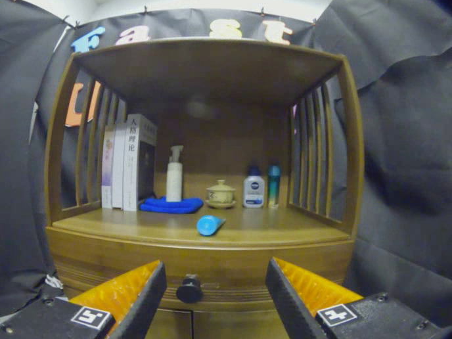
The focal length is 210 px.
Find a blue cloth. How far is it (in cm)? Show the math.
Pixel: (156, 205)
Endpoints: (140, 205), (202, 206)
Span in pixels = √((202 - 140)² + (206 - 205)²) = 62 px
Actual span ≈ 15.6 cm
Distance from the camera = focal length · actual span / span in pixels = 210 · 15.6 / 62 = 52.8 cm
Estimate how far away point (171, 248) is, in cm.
28.6
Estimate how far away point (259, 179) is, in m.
0.605
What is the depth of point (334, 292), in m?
0.086
